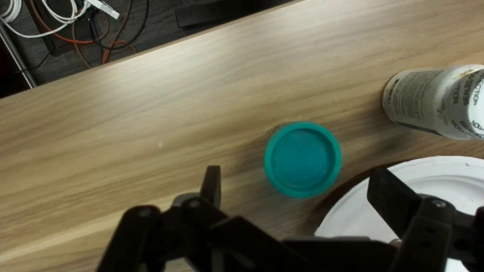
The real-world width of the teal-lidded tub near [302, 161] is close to 51 millimetres.
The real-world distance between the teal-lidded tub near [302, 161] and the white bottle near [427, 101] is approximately 86 millimetres.
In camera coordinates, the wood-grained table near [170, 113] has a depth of 229 millimetres.
